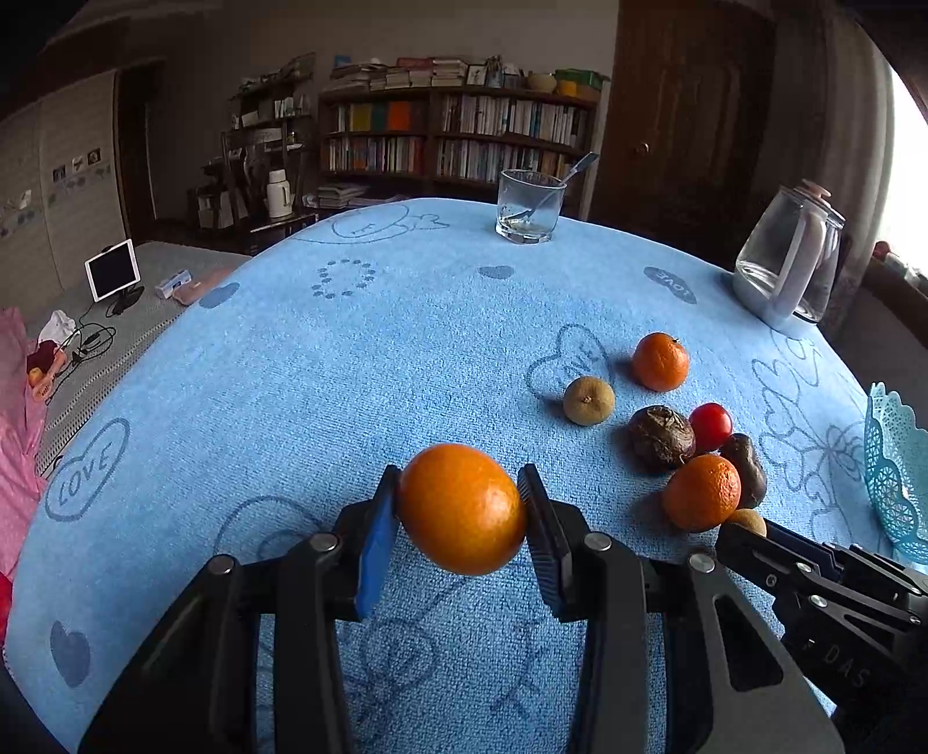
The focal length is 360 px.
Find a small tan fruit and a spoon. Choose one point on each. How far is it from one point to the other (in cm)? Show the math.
Small tan fruit: pixel (587, 399), depth ≈ 17.1 cm
Spoon: pixel (587, 158), depth ≈ 28.8 cm
Difference in the image plane ≈ 24.0 cm
Depth difference = 28.8 − 17.1 = 11.7 cm
Total distance = √(difference in the image plane² + depth difference²) = √(24.0² + 11.7²) = 26.7 cm
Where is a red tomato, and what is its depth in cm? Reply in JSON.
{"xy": [710, 420], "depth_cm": 16.6}
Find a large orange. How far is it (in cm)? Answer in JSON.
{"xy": [459, 506], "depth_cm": 9.1}
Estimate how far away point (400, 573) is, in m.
0.12
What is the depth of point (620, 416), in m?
0.19
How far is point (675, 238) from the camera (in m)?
1.53
